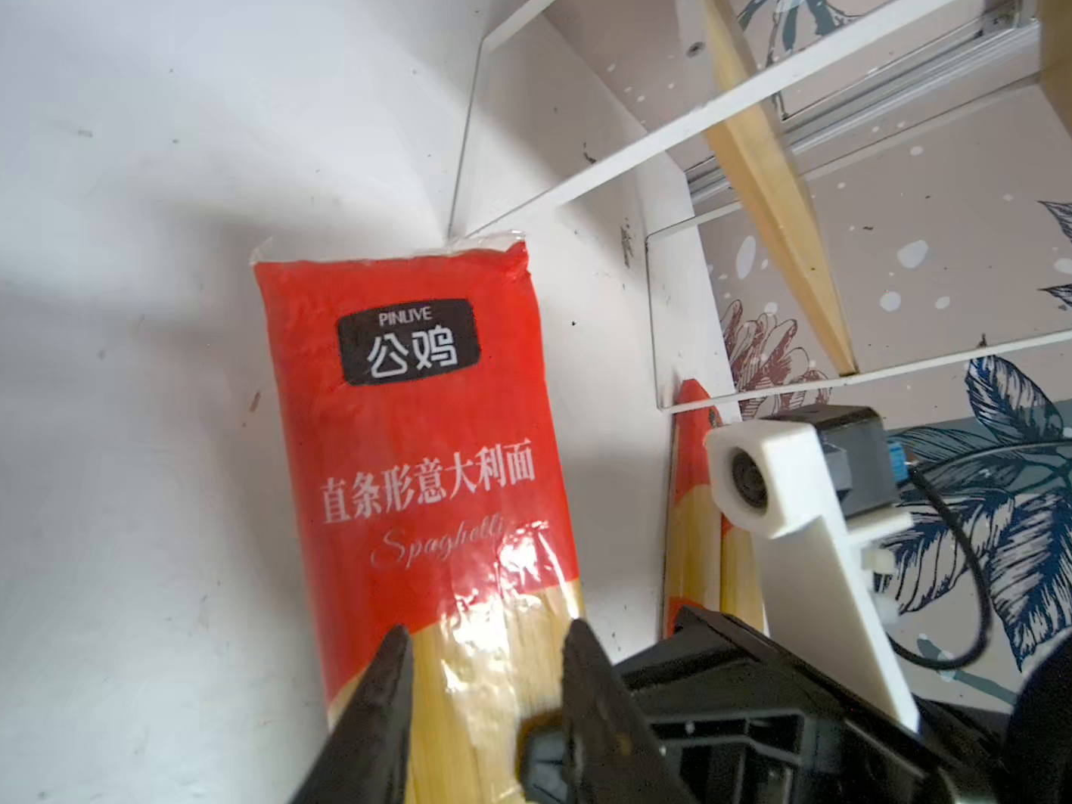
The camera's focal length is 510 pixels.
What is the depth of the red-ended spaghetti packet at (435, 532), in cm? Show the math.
Physical span: about 7.8 cm
Edges: (302, 554), (569, 511)
Span in pixels = sqrt((569 - 302)^2 + (554 - 511)^2) = 270 px
Distance = focal length * physical span / span in pixels = 510 * 7.8 / 270 = 14.7 cm
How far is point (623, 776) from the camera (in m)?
0.06
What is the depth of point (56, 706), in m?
0.14
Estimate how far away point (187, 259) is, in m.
0.19
